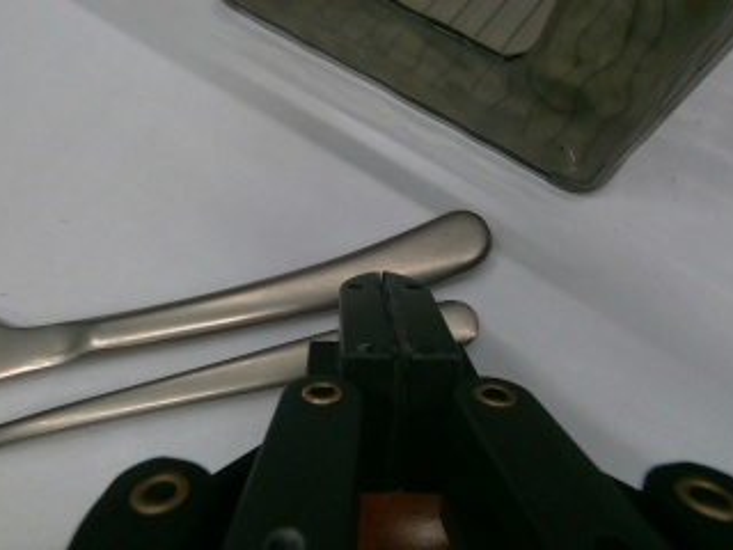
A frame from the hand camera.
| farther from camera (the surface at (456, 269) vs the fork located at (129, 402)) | surface at (456, 269) |
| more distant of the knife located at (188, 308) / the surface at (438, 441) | knife located at (188, 308) |
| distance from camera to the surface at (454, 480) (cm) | 7 |
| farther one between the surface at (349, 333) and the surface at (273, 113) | surface at (273, 113) |
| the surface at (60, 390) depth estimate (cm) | 12 |
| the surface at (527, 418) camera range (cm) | 7 |
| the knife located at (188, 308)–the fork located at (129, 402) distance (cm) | 3 |
